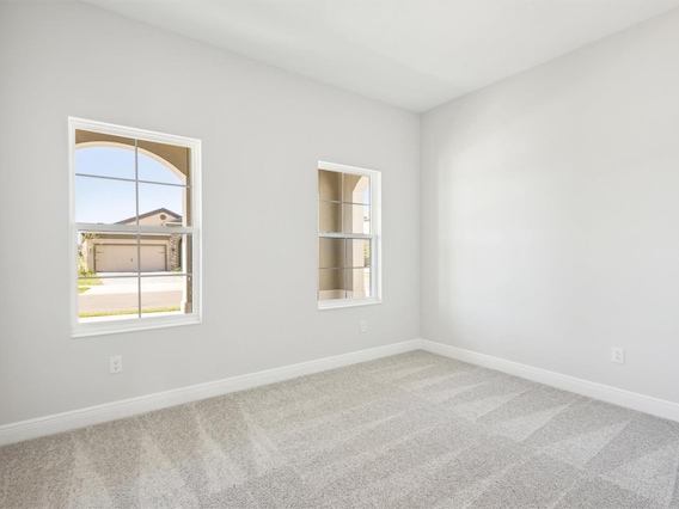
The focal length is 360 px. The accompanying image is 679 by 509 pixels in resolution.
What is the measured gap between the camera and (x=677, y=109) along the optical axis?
2.55m

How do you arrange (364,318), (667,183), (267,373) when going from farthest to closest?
(364,318)
(267,373)
(667,183)

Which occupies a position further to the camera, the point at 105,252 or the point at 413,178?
the point at 413,178

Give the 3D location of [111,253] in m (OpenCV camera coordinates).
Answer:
(-1.70, 0.00, 2.75)

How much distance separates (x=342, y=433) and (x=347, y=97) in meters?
3.17

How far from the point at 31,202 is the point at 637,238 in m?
4.24

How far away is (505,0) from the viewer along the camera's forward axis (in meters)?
2.47

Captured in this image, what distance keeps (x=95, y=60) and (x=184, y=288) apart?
1767 mm

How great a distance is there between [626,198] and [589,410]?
1.63 metres

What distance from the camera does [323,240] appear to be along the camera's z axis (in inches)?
155

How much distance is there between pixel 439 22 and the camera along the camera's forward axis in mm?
2710

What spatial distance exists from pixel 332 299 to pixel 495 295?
1699 mm

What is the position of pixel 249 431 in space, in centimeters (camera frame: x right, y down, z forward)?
(-60, 118, 243)

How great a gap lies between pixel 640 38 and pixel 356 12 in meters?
2.13

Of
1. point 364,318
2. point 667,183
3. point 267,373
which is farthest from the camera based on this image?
point 364,318

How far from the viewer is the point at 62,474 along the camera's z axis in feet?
6.46

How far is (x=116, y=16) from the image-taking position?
2625 millimetres

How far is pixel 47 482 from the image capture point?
1.91 metres

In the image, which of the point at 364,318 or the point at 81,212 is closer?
the point at 81,212

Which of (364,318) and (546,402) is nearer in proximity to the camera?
(546,402)

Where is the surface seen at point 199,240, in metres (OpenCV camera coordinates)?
(-1.15, -0.11, 2.99)

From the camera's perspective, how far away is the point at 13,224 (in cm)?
231

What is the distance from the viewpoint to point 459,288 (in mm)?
4046
